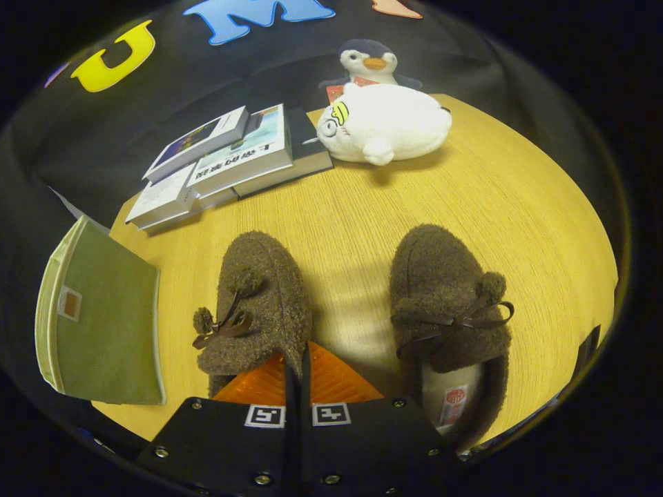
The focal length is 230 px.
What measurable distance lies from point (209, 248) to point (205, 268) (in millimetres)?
37

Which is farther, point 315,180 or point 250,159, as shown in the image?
point 315,180

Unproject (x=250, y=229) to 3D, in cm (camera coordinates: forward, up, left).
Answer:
(29.7, 3.1, 11.1)

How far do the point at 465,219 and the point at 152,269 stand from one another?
0.454 metres

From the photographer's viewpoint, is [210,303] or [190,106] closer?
[210,303]

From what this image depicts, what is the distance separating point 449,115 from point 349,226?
0.778 feet

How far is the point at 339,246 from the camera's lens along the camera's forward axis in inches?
9.98

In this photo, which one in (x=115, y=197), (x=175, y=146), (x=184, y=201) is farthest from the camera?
(x=115, y=197)

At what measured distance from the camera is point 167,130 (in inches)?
17.97

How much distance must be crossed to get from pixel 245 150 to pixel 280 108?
0.593 ft

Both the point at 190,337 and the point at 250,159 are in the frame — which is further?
the point at 250,159

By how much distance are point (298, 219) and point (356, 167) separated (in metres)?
0.128

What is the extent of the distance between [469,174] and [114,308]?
525mm

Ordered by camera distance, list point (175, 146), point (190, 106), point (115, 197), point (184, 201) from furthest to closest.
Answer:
point (115, 197), point (190, 106), point (175, 146), point (184, 201)

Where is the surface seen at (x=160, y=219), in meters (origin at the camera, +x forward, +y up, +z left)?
(0.312, 0.062, 0.295)

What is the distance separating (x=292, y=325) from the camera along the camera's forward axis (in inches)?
4.73

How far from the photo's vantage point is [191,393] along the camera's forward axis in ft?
0.608

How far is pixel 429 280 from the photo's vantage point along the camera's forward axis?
0.147m

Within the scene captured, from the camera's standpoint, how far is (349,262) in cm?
24.1

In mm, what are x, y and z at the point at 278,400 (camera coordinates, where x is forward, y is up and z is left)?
(73, -74, 19)

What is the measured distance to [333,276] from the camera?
9.30 inches

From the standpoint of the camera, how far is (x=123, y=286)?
0.665ft

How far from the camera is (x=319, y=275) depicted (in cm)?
24.1
